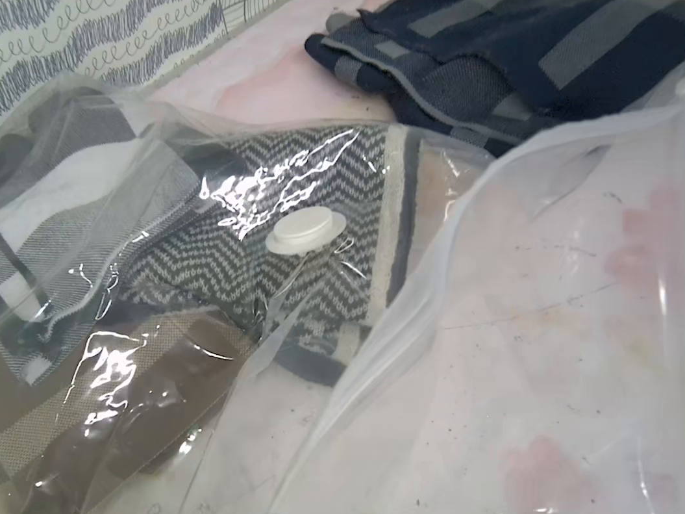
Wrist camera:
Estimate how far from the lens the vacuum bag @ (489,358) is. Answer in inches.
13.2

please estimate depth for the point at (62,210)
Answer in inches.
13.5

